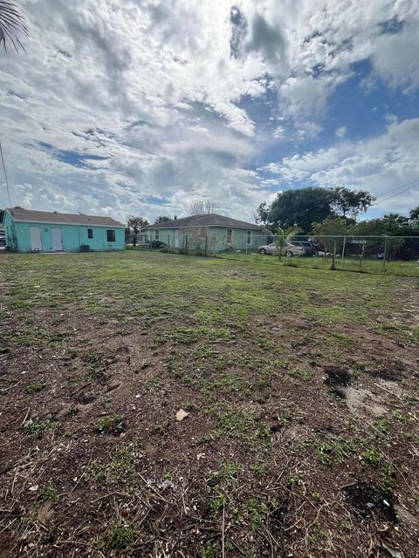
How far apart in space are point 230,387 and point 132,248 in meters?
28.3

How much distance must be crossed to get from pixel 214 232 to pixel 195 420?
67.8ft

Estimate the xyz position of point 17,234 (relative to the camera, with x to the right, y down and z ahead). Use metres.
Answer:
(-14.22, -3.34, 18.27)

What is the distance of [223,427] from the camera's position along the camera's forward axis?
73.2 inches

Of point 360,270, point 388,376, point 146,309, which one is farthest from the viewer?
point 360,270

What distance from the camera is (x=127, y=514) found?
4.22ft

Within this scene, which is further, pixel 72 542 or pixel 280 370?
pixel 280 370

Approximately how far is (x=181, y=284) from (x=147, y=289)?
1.07 metres

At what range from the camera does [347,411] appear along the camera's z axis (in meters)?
2.08

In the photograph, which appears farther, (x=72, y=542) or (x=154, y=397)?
(x=154, y=397)

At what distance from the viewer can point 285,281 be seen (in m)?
8.30

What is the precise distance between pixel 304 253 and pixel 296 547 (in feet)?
60.4

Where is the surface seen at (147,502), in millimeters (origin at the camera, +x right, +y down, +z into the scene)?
(-341, 1224, 1345)

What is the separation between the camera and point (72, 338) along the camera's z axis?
11.1 ft

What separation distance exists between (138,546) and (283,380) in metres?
1.73

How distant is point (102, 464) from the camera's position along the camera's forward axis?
5.08 ft

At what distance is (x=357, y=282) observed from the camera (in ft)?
26.9

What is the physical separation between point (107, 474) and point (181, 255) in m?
17.3

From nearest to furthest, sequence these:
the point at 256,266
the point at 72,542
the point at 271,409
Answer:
the point at 72,542, the point at 271,409, the point at 256,266

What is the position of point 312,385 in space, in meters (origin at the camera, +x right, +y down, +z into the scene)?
(1.01, 1.05, 2.42)

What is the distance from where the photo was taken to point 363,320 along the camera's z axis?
4.36 metres

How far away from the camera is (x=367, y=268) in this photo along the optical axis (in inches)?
431
